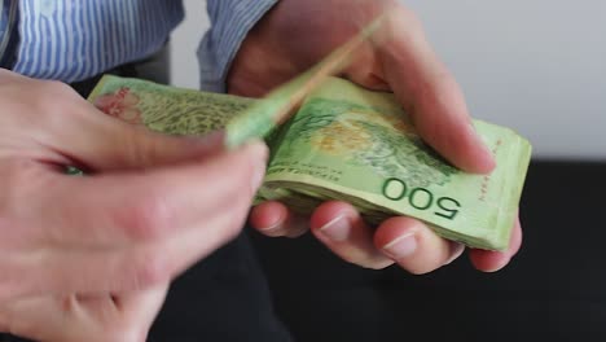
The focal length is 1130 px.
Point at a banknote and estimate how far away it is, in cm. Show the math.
Pixel: (348, 153)
Edges: (96, 87), (516, 200)
Size in the image = √((516 − 96)² + (200 − 87)²) = 435 px
Physical size ≈ 14.8 cm
Distance from the camera = focal length × physical size ÷ size in the image = 1130 × 14.8 ÷ 435 = 38.4 cm
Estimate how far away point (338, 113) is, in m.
0.399
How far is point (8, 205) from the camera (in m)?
0.284
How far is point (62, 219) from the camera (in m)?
0.277
